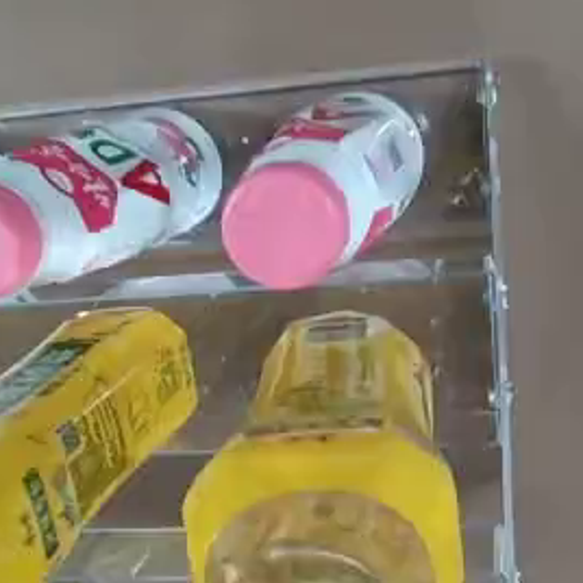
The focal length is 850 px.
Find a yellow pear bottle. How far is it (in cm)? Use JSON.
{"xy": [320, 521], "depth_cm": 16.4}
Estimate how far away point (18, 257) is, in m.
0.286
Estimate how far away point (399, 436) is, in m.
0.195
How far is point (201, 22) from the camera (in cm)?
44.2
